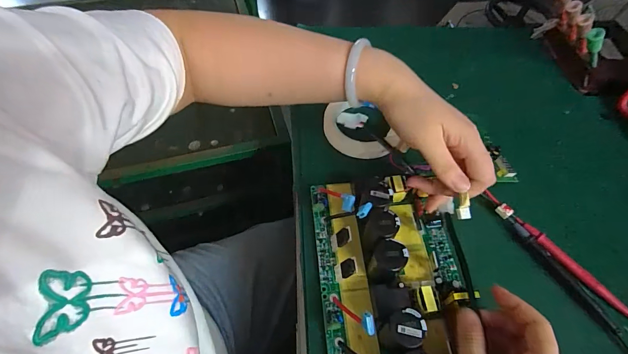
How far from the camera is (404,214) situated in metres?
0.380

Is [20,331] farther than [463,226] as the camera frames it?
No

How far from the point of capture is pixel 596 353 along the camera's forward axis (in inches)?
12.20

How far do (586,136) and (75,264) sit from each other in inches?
22.64

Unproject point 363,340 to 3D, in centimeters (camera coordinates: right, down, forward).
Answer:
(4.5, 14.8, 30.7)

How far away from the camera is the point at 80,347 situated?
0.673ft

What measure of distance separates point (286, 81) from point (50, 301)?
234mm

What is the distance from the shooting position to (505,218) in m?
0.375

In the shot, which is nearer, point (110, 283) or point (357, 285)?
point (110, 283)

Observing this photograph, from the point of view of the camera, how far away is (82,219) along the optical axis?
0.205 meters

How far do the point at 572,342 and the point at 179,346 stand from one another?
0.350 metres

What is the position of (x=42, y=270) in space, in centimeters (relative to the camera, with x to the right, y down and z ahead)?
(-15.2, 5.2, 19.1)

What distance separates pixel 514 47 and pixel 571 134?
0.538 ft

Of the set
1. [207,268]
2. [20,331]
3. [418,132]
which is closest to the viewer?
[20,331]

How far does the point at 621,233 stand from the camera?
1.260 ft

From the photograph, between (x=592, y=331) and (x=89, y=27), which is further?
(x=592, y=331)

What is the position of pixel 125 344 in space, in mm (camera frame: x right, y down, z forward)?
(-125, 111, 226)

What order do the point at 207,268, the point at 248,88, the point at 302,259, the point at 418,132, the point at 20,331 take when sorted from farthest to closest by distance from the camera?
the point at 207,268 > the point at 302,259 > the point at 248,88 > the point at 418,132 > the point at 20,331

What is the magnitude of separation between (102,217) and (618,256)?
0.494m

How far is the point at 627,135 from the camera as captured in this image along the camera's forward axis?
0.446 m

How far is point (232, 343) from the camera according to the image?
1.515 feet

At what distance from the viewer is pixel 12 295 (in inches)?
7.01

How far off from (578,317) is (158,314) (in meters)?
0.375
